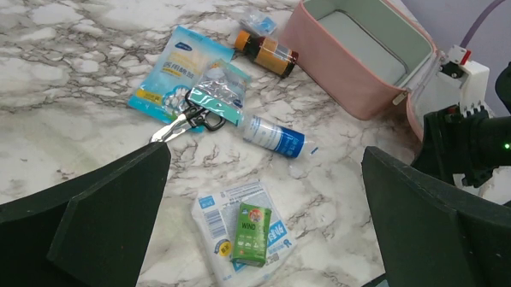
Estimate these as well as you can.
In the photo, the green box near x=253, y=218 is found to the left of the gripper.
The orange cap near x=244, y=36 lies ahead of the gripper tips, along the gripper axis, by 34.3 centimetres.
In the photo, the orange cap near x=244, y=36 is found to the left of the gripper.
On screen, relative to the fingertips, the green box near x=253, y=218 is lower.
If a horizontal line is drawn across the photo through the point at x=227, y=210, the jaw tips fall above it.
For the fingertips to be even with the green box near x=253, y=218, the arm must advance 6.0 centimetres.
